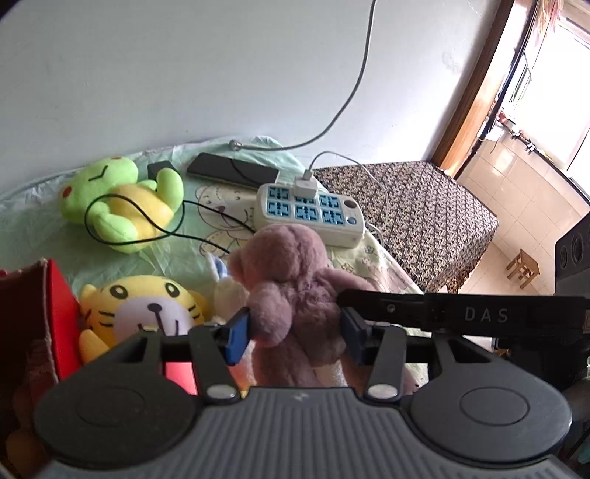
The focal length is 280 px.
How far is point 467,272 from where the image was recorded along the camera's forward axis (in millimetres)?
1173

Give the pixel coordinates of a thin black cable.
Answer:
(112, 243)

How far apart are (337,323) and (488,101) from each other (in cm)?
153.9

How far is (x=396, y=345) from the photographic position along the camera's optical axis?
3.35 inches

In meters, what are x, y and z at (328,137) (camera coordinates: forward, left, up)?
(0.772, -0.072, 0.321)

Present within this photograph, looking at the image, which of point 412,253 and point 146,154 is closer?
point 146,154

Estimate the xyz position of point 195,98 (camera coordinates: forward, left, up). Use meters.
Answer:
(0.473, 0.223, 0.300)

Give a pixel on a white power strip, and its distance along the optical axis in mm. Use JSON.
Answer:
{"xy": [310, 214], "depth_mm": 410}

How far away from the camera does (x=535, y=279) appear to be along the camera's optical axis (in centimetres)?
183.6

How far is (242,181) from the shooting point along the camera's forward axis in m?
0.471

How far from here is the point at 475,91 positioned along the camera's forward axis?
3.047ft

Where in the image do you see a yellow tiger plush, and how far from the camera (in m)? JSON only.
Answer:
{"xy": [148, 310], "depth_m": 0.194}

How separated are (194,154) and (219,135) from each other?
106 mm

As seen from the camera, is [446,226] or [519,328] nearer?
[519,328]

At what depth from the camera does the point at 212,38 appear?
39.4 centimetres

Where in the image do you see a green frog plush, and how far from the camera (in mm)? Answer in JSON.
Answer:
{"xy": [118, 203], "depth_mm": 281}

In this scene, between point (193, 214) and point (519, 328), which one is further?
point (193, 214)

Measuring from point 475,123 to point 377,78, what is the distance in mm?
800

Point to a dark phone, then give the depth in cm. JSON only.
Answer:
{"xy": [232, 171], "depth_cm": 48.2}

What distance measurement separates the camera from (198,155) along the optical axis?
19.34 inches

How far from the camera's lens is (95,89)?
325mm

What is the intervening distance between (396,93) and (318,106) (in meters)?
0.330

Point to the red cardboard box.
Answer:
(55, 317)
